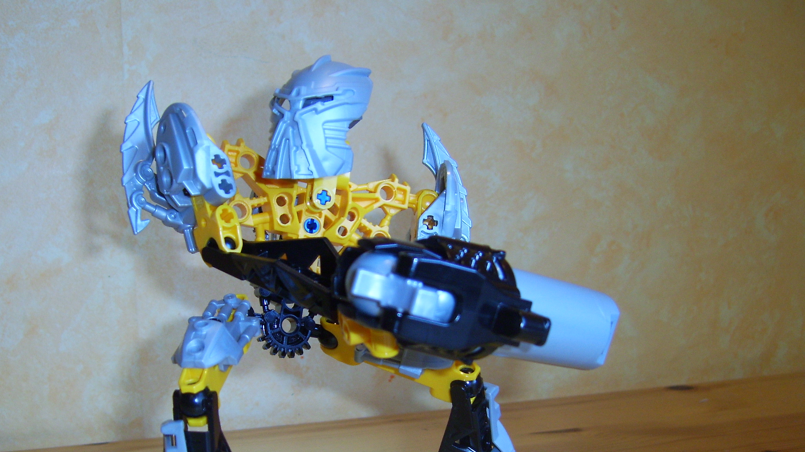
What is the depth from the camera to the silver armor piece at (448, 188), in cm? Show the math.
Edge pixels: (426, 123), (419, 239)
True size across the line of sight ~ 3.7 cm
Size in pixels = sqrt((426 - 419)**2 + (239 - 123)**2) = 116 px
Focal length ~ 990 px
Depth = focal length * true size / size in pixels = 990 * 3.7 / 116 = 31.6 cm
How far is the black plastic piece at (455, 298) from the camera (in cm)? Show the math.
Edge pixels: (334, 272), (550, 324)
True size across the line of sight ~ 5.8 cm
Size in pixels = sqrt((550 - 334)**2 + (324 - 272)**2) = 222 px
Depth = focal length * true size / size in pixels = 990 * 5.8 / 222 = 25.9 cm
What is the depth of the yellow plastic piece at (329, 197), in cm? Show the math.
Edge pixels: (192, 200), (436, 194)
True size across the line of sight ~ 7.8 cm
Size in pixels = sqrt((436 - 192)**2 + (200 - 194)**2) = 244 px
Depth = focal length * true size / size in pixels = 990 * 7.8 / 244 = 31.6 cm
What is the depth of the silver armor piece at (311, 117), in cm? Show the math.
Edge pixels: (322, 56), (322, 177)
True size across the line of sight ~ 3.8 cm
Size in pixels = 177 - 56 = 121 px
Depth = focal length * true size / size in pixels = 990 * 3.8 / 121 = 31.1 cm
